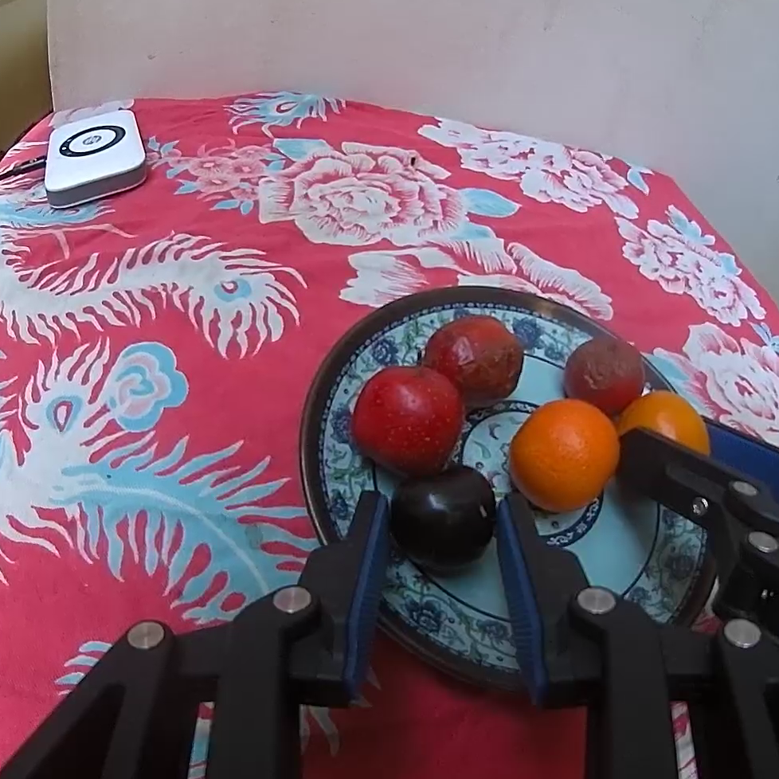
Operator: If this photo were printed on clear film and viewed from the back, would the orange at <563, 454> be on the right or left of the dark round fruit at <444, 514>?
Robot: left
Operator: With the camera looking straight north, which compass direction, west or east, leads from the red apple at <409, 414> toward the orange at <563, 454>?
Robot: east
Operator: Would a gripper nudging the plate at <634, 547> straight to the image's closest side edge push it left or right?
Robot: right
